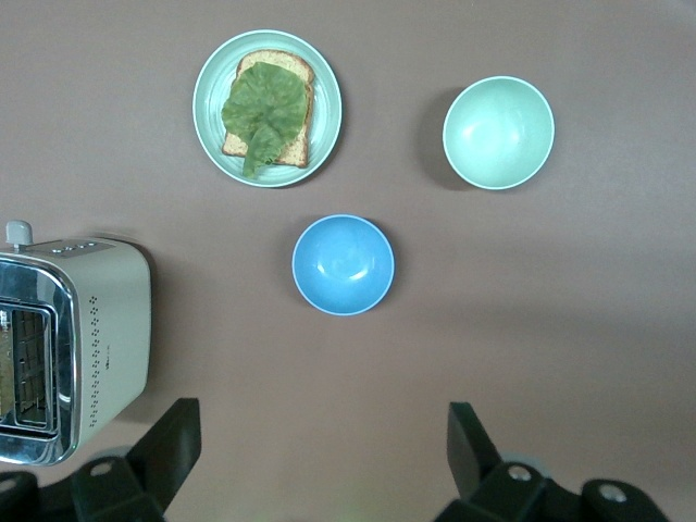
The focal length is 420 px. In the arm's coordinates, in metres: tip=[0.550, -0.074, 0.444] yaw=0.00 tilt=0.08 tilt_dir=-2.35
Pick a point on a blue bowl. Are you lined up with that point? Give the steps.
Blue bowl: pixel (343, 264)
Spot straight below the gripper: (361, 265)
Error right in the image ≈ -0.026 m
Error up in the image ≈ 0.001 m
Image right, in the arm's axes = (cos(yaw), sin(yaw)) = (cos(0.00), sin(0.00)) = (1.000, 0.000)
Image up, in the arm's axes = (-sin(yaw), cos(yaw)) = (0.000, 1.000)
Move = error right × image right + error up × image up = -0.026 × (1.000, 0.000) + 0.001 × (0.000, 1.000) = (-0.026, 0.001) m
New position = tip + move = (0.550, -0.074) + (-0.026, 0.001) = (0.524, -0.073) m
Distance to move = √((-0.026)² + 0.001²) = 0.026 m
Lined up (within 0.02 m)? 0.026 ≥ 0.02, so no
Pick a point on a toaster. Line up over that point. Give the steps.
Toaster: pixel (72, 348)
Spot straight below the gripper: (361, 265)
Error right in the image ≈ -0.318 m
Error up in the image ≈ -0.066 m
Image right, in the arm's axes = (cos(yaw), sin(yaw)) = (cos(0.00), sin(0.00)) = (1.000, 0.000)
Image up, in the arm's axes = (-sin(yaw), cos(yaw)) = (0.000, 1.000)
Move = error right × image right + error up × image up = -0.318 × (1.000, 0.000) + (-0.066) × (0.000, 1.000) = (-0.318, -0.066) m
New position = tip + move = (0.550, -0.074) + (-0.318, -0.066) = (0.232, -0.140) m
Distance to move = √((-0.318)² + (-0.066)²) = 0.325 m
Already lined up (within 0.02 m)? 0.325 ≥ 0.02, so no
